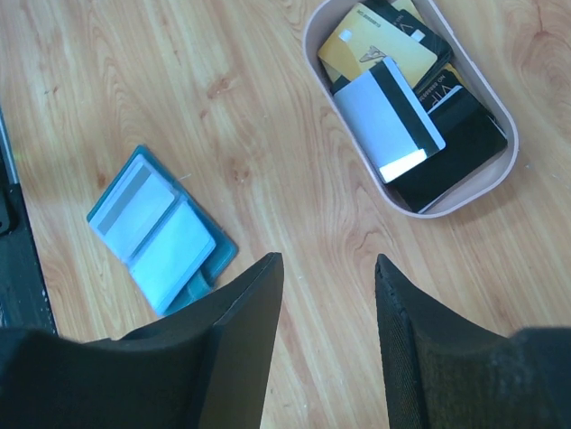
Would you mind estimating how wide the thin white-grey credit card at (399, 137) is, in cm? Answer in a sentence. I'd estimate 5.5 cm.
Range to the thin white-grey credit card at (399, 137), in cm? Tell me briefly. Maybe 29.4 cm.
Length of the thin white-grey credit card at (399, 137) (longest side), in cm? Tell me briefly. Around 8.5 cm, longest side.
